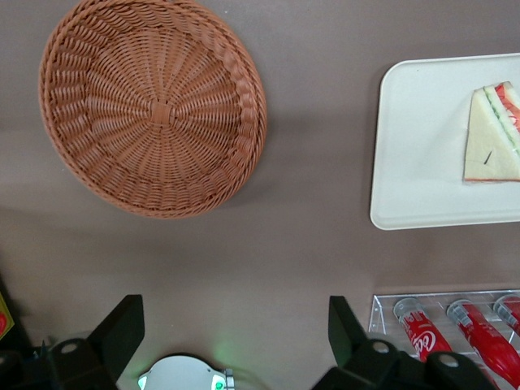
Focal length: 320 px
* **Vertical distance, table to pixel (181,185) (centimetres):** 1.5
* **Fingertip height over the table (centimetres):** 34.5
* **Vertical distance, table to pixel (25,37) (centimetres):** 0.0
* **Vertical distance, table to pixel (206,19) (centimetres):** 5.4
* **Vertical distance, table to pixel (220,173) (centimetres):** 2.3
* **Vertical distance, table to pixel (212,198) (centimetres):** 4.8
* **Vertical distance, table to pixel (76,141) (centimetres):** 3.5
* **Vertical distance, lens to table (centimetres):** 47.2
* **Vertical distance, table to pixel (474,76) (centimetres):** 0.0
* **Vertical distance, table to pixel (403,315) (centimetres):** 3.9
